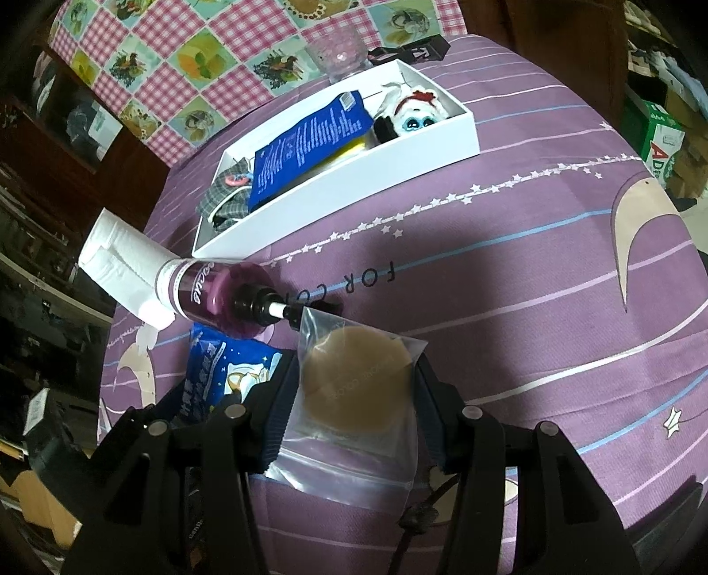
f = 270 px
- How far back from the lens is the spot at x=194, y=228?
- 0.340 m
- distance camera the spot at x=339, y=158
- 0.181 m
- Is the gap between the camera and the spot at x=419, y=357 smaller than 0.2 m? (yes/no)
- yes
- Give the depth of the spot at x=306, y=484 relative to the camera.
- 0.115 m
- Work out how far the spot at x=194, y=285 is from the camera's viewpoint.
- 0.172 m
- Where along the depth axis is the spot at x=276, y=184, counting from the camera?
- 0.196 m
